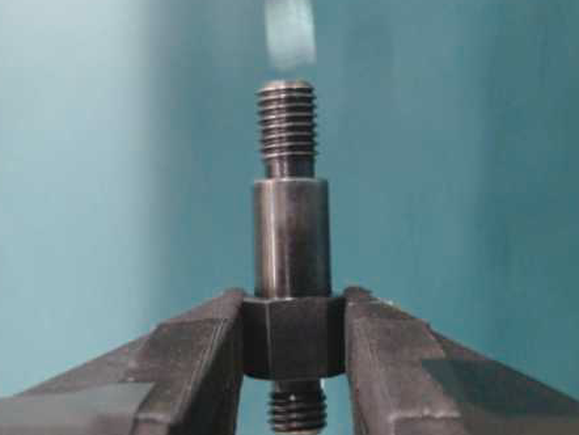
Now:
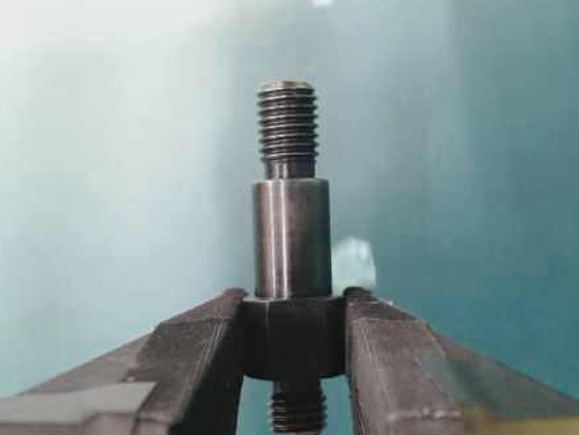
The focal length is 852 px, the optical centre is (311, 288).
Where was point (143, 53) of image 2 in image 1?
out of view
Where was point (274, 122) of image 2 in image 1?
moved
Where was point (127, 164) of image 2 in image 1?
out of view
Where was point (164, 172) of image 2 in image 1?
out of view
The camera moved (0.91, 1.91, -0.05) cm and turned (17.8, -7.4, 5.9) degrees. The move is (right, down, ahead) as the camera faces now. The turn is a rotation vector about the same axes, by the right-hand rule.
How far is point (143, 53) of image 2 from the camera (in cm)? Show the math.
In image 1: out of view, so can't triangulate
Depth ≈ 22.6 cm
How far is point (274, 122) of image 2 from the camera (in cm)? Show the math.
In image 1: it moved, so can't triangulate
Depth ≈ 15.5 cm
